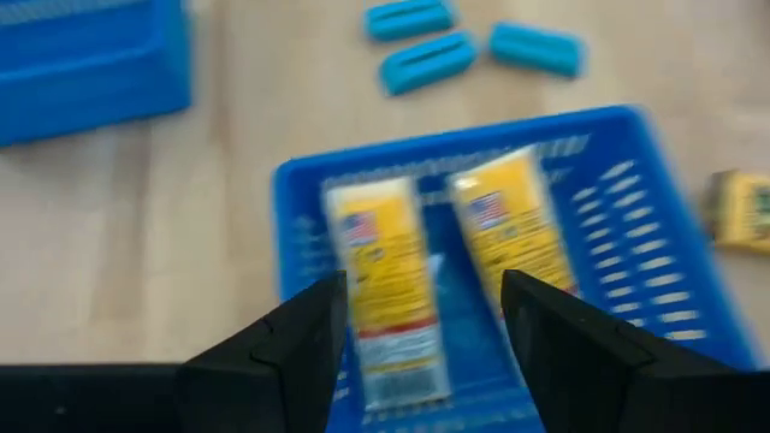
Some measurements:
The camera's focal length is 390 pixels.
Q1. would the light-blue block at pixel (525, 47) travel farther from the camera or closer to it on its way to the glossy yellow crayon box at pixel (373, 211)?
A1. Closer

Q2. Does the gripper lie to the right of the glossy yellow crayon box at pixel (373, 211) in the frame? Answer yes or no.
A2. Yes

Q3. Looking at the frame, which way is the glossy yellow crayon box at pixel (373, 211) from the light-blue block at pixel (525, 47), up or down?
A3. Down

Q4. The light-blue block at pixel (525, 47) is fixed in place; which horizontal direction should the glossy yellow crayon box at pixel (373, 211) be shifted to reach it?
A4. Right

